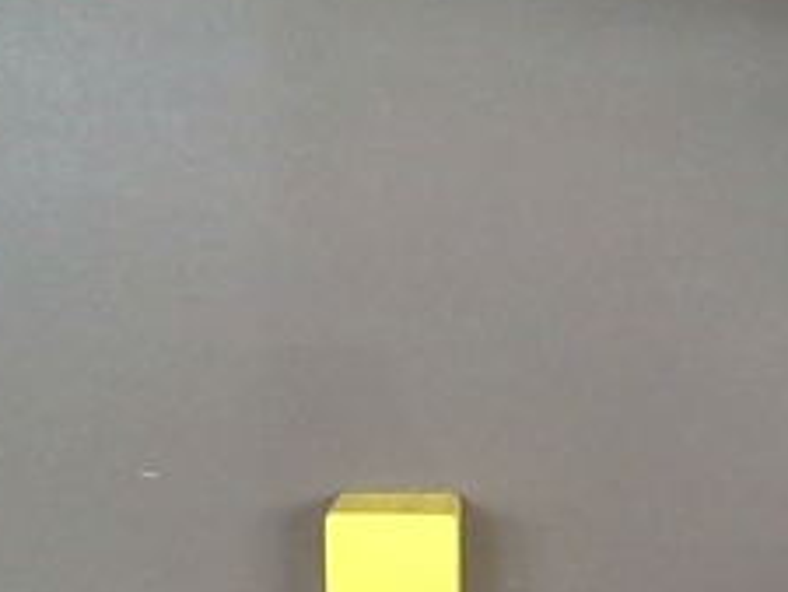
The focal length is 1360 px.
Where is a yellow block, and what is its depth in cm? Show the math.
Location: (394, 572)
Edge pixels: (323, 567), (464, 567)
Span in pixels = 464 − 323 = 141 px
Actual span ≈ 5.2 cm
Depth = focal length × actual span / span in pixels = 1360 × 5.2 / 141 = 50.2 cm
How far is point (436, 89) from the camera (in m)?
0.523
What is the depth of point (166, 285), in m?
0.538
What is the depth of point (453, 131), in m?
0.526
